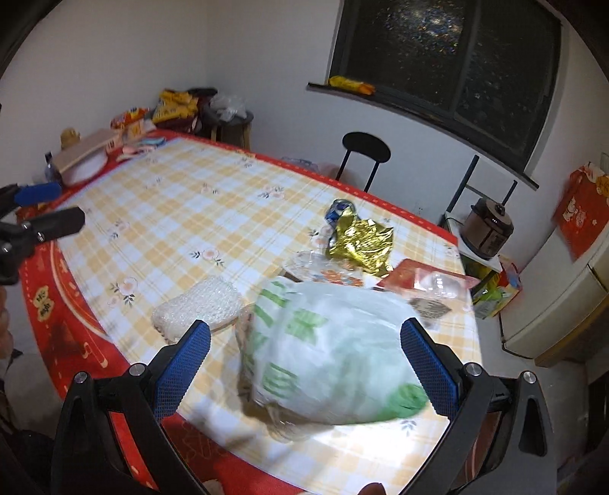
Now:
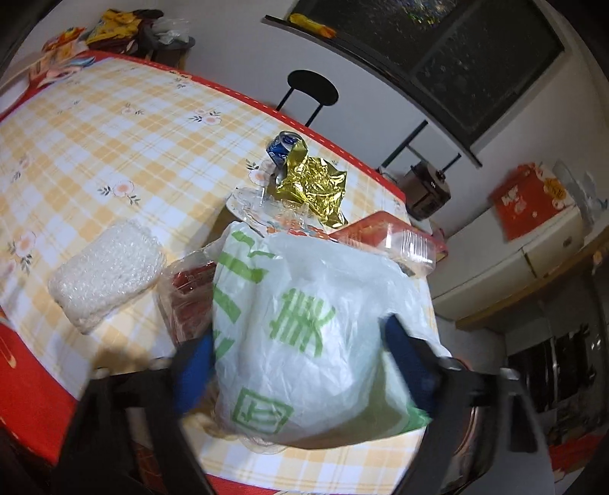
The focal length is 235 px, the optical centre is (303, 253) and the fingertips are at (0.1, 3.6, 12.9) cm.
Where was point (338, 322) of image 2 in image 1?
[328, 326]
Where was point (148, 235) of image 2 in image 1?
[230, 286]
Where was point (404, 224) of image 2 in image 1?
[428, 267]
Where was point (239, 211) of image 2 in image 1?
[290, 268]
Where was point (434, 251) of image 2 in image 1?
[465, 286]
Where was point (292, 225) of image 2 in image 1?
[334, 277]
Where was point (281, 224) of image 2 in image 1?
[324, 277]
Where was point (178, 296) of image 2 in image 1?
[248, 324]
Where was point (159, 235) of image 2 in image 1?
[239, 287]
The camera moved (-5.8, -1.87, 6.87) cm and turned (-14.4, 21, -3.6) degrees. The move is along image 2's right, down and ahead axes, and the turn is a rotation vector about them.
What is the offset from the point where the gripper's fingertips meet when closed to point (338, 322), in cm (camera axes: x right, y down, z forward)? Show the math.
In image 1: (328, 326)
Lens distortion: small
Corrected for the turn = (328, 326) rotated by (14.4, -21, 3.6) degrees = (238, 264)
Shift in x = 238 − 338 = -100 px
Pixels from centre = 238 − 303 = -65 px
Depth = (focal length × move right − pixels from centre × move ahead) ÷ shift = (235 × (-5.8) − (-65) × 6.87) ÷ (-100) = (-1363 − (-446.55)) ÷ (-100) = -916.45 ÷ (-100) = 9.2 cm
Right of the camera = (x − centre x) × depth ÷ focal length = (338 − 303) × 9.2 ÷ 235 = 1.4 cm
Down from the camera = (y − centre y) × depth ÷ focal length = (322 − 253) × 9.2 ÷ 235 = 2.7 cm
Offset = (right, down, depth) − fingertips = (1.4, 2.7, 9.2) − (0.1, 3.6, 12.9) = (1.3, -0.9, -3.7) cm
Between the fingers? maybe
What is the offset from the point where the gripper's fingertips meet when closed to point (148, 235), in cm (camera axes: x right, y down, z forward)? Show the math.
In image 1: (230, 286)
Lens distortion: too large to triangulate
Depth by eye ≈ 18.3 cm
Right of the camera ≈ -14.4 cm
Down from the camera ≈ -1.7 cm
Offset = (right, down, depth) − fingertips = (-14.4, -1.7, 18.3) − (0.1, 3.6, 12.9) = (-14.5, -5.3, 5.4) cm
Between the fingers? no
